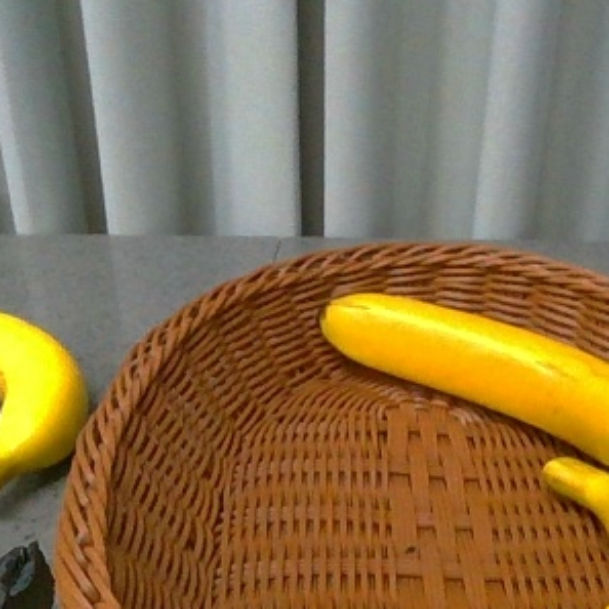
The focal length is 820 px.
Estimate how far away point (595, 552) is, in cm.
30.9
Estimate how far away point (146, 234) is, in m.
0.646
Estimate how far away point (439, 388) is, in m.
0.389
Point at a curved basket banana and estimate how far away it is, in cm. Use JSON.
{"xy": [478, 357], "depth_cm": 37.3}
